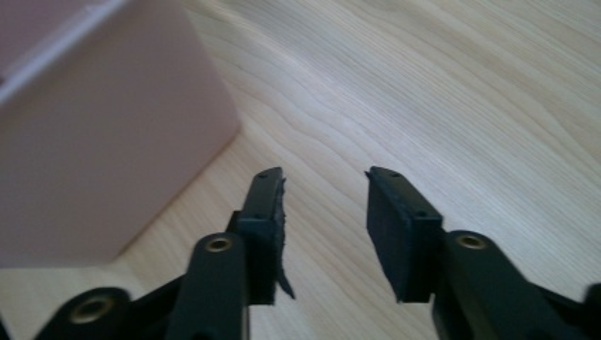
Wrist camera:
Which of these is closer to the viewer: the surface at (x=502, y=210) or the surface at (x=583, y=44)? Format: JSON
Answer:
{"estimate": "surface at (x=502, y=210)"}
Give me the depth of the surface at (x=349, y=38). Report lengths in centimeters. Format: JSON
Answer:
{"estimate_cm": 24.0}
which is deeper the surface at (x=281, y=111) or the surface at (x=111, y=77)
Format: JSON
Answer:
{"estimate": "surface at (x=281, y=111)"}
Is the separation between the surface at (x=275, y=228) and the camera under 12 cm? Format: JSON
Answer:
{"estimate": true}
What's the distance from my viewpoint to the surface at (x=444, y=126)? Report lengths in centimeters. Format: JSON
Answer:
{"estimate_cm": 20.8}
